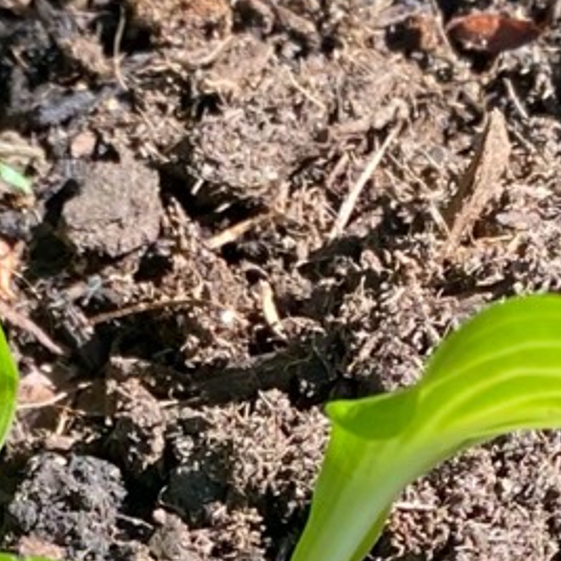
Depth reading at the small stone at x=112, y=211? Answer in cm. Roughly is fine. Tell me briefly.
Close to 42 cm.
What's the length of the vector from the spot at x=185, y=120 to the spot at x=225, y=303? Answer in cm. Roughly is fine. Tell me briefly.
About 4 cm, straight-line.
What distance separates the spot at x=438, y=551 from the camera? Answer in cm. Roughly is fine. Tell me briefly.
Around 37 cm.
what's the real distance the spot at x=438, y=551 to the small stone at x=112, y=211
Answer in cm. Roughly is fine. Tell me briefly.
They're about 8 cm apart.
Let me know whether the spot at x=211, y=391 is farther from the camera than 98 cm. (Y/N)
N
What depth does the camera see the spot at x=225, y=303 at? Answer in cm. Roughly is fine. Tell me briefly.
Depth: 41 cm.
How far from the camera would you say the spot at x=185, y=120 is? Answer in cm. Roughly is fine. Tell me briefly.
It's roughly 43 cm from the lens.
